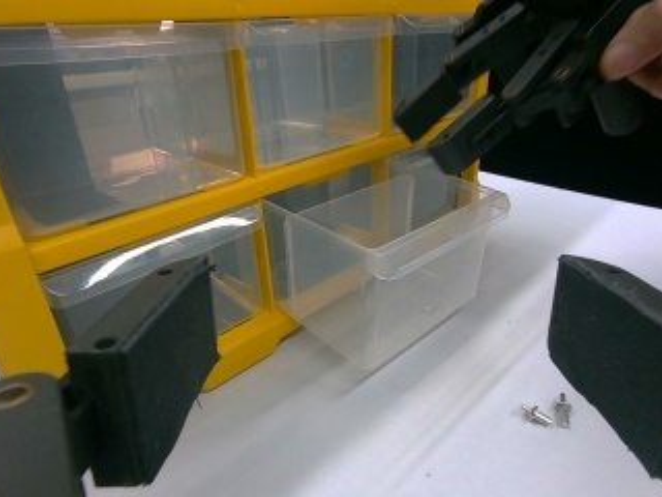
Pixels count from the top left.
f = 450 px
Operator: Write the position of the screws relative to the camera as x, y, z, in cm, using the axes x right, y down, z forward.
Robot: (12.0, 9.4, 25.6)
